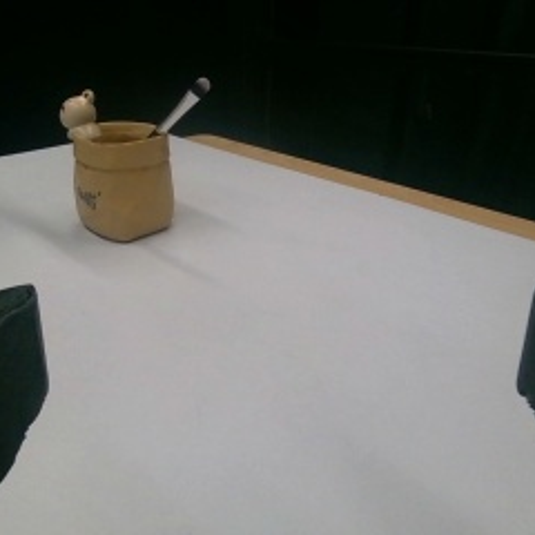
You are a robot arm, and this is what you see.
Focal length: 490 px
[request] Is the cup at pixel (123, 161) too wide to grasp if the fingers open to 3cm? Format: JSON
[reply] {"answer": true}
[request] For the cup at pixel (123, 161) to reach the location of the makeup brush at pixel (188, 99), what distances along the camera's left/right, up/down and forward/back are needed? (in centimetres) Count right and down and forward as positive. Format: JSON
[reply] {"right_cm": 4.7, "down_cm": -4.5, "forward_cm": -0.2}
